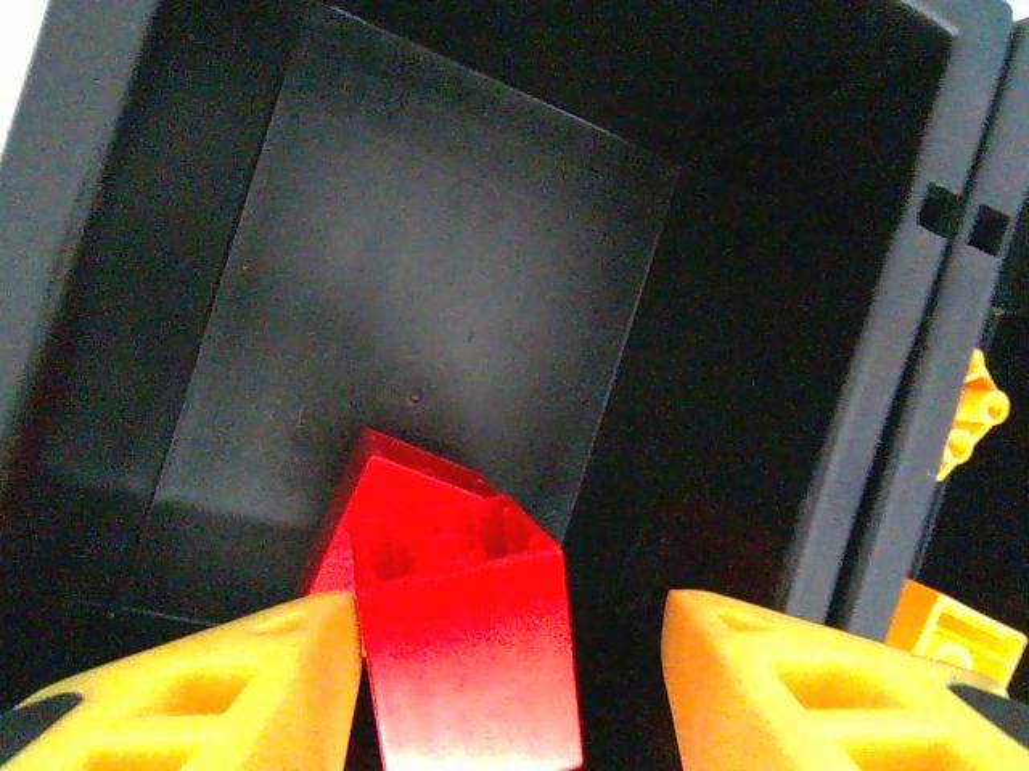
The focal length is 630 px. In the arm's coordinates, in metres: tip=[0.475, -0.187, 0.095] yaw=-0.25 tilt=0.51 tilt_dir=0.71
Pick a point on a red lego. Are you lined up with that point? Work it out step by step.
Red lego: at (463, 635)
Where the gripper would land: (510, 626)
Gap right in the image ≈ -0.008 m
Gap up in the image ≈ 0.002 m
Image right, in the arm's axes = (cos(yaw), sin(yaw)) = (cos(-0.25), sin(-0.25)) = (0.969, -0.247)
Image up, in the arm's axes = (-sin(yaw), cos(yaw)) = (0.247, 0.969)
Move = gap right × image right + gap up × image up = -0.008 × (0.969, -0.247) + 0.002 × (0.247, 0.969) = (-0.007, 0.004) m
Goal = tip + move = (0.475, -0.187) + (-0.007, 0.004) = (0.468, -0.183) m
Length of the move = √((-0.007)² + 0.004²) = 0.008 m
Lined up (within 0.02 m)? 0.008 < 0.02, so yes
